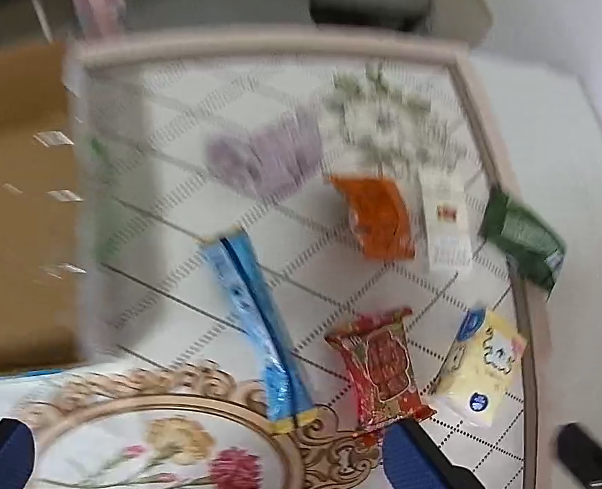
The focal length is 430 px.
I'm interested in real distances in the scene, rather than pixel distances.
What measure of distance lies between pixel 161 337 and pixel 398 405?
0.207 meters

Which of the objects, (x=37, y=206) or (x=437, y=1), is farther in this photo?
(x=437, y=1)

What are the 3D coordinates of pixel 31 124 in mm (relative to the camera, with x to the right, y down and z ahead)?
(-249, -125, 334)

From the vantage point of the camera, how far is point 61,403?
11.36 inches

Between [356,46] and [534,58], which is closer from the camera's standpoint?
[356,46]

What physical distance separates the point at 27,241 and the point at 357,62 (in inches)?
15.27

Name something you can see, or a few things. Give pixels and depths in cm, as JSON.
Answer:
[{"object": "red snack bag", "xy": [380, 366], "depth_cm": 33.6}, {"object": "yellow tissue pack", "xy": [484, 366], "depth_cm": 34.1}, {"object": "purple pack", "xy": [267, 156], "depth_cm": 35.4}, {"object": "orange bag", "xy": [377, 214], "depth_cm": 35.3}, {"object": "long blue packet", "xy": [256, 321], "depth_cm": 32.2}, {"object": "green bag", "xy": [522, 235], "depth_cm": 40.1}]

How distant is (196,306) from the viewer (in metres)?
0.338

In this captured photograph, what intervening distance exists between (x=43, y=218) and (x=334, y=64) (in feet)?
1.103

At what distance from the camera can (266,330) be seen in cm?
31.9

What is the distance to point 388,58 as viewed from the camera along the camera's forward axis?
46.1 centimetres

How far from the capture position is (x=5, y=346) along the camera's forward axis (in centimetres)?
27.9

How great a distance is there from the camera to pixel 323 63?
1.426 feet

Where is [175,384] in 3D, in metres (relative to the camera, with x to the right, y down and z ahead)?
(-0.100, 0.113, 0.318)

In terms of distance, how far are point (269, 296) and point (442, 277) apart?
0.175m

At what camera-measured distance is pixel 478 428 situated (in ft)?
1.229

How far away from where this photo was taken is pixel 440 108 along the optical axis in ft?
1.508

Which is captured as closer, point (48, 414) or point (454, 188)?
point (48, 414)
